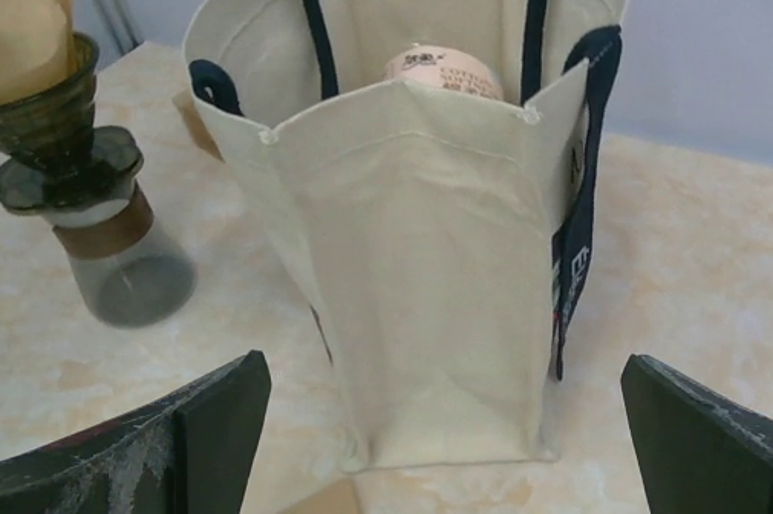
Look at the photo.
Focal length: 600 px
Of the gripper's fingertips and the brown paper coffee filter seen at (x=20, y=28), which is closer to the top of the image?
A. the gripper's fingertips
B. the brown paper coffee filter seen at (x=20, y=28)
B
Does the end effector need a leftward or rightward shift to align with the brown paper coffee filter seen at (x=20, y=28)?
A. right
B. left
B
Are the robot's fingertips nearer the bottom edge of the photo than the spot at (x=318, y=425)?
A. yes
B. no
B
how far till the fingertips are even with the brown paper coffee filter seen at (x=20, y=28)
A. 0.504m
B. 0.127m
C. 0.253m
C
